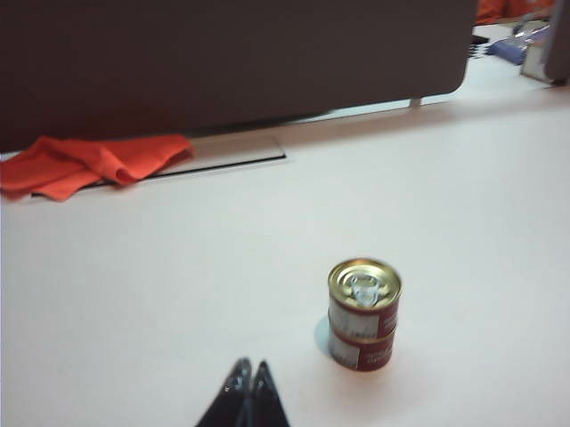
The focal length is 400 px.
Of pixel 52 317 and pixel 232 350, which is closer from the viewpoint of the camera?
pixel 232 350

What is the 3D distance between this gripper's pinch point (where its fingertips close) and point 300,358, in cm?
25.6

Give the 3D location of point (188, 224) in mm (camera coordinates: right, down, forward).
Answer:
(-132, 13, 512)

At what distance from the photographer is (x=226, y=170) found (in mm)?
636

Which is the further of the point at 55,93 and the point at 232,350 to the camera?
the point at 55,93

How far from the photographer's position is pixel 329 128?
76.5 cm

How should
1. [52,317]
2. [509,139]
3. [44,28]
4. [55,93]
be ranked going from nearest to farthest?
[52,317]
[44,28]
[55,93]
[509,139]

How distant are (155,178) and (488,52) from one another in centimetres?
108.5

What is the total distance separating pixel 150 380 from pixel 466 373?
0.250 m

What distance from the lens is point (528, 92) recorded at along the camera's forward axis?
0.903 metres

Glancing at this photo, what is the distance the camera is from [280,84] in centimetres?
73.7

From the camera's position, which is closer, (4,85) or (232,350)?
(232,350)

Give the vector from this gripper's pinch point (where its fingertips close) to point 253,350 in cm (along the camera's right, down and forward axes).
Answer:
(-2.4, 7.8, 25.0)

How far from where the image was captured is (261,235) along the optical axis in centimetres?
48.6

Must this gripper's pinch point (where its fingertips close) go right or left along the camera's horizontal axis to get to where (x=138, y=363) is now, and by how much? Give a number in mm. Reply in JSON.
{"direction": "left", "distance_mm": 119}

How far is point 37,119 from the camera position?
657 millimetres

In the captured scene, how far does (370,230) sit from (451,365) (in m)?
0.193

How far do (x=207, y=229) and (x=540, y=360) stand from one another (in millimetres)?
365

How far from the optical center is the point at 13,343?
36.1 cm

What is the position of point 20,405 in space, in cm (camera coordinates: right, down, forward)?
(-20.9, 14.7, 30.9)

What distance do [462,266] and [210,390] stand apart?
27.9 cm

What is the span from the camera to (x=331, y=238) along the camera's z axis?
18.72 inches

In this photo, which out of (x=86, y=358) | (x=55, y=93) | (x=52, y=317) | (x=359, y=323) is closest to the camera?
(x=359, y=323)

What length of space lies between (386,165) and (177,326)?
1.326ft

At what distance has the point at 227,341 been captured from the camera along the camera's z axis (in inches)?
13.97

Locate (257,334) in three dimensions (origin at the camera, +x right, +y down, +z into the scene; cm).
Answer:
(-3.1, 10.7, 36.0)

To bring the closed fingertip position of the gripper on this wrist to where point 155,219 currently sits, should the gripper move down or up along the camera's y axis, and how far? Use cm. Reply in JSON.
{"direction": "up", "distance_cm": 3.2}
